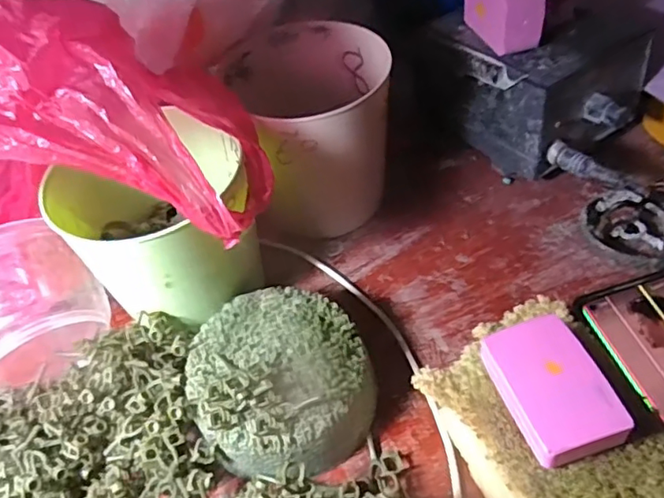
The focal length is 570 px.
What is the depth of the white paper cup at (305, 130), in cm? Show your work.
Opposite edges: (304, 21), (305, 237)
True size: about 15.7 cm
Apparent size = sqrt((305 - 304)^2 + (237 - 21)^2) = 216 px
Distance from the camera = focal length * true size / apparent size = 570 * 15.7 / 216 = 41.4 cm
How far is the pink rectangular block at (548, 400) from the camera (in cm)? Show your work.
Opposite edges: (517, 323), (593, 454)
True size: about 7.4 cm
Apparent size = sqrt((593 - 517)^2 + (454 - 323)^2) = 151 px
Distance from the camera = focal length * true size / apparent size = 570 * 7.4 / 151 = 27.9 cm
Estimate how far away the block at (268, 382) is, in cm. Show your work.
Opposite edges: (184, 387), (376, 386)
True size: about 11.2 cm
Apparent size = sqrt((376 - 184)^2 + (387 - 386)^2) = 192 px
Distance from the camera = focal length * true size / apparent size = 570 * 11.2 / 192 = 33.2 cm
